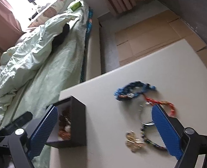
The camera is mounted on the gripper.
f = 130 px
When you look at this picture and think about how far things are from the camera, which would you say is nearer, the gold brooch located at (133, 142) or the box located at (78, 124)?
The gold brooch
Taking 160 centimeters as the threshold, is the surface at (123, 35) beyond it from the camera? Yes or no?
No
